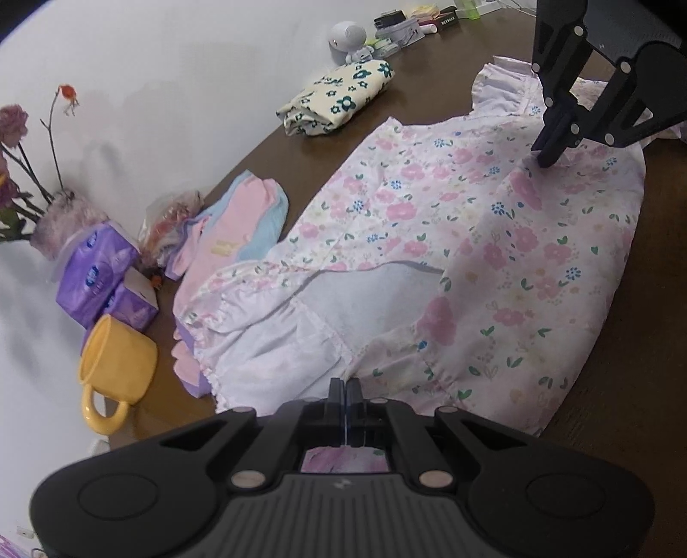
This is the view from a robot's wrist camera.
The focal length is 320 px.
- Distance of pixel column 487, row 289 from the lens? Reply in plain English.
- Along the camera's viewing axis, pixel column 487, row 289 is 0.168 meters out.
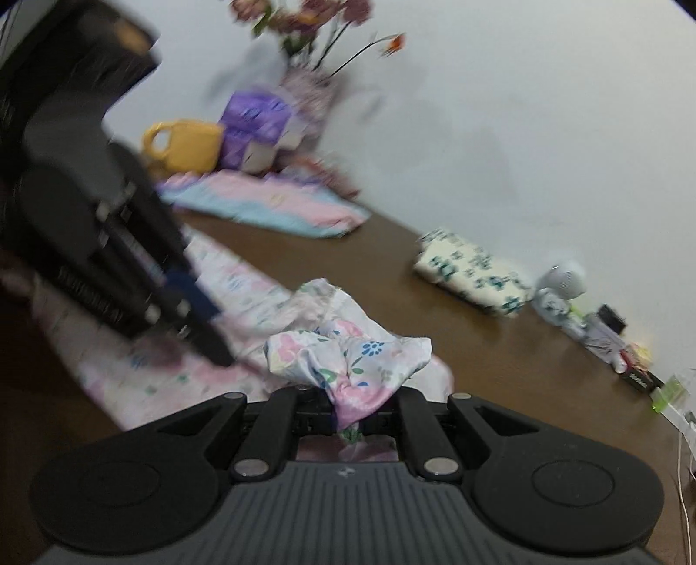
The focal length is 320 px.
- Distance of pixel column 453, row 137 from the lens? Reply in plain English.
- Along the camera's viewing axis, pixel column 453, row 137 is 0.606 meters out.
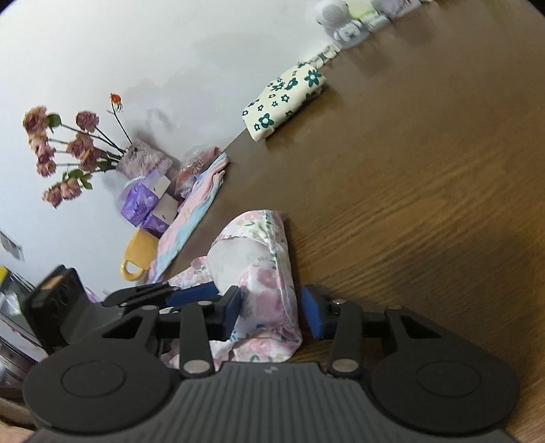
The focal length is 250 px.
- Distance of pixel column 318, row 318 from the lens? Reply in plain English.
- Along the camera's viewing axis, pixel column 318, row 318 is 0.091 meters out.
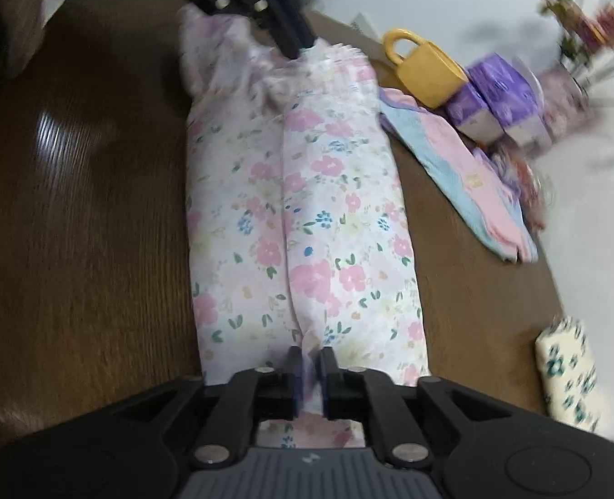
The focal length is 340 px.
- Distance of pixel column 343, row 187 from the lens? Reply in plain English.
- Along the camera's viewing axis, pixel column 343, row 187 is 0.194 meters out.
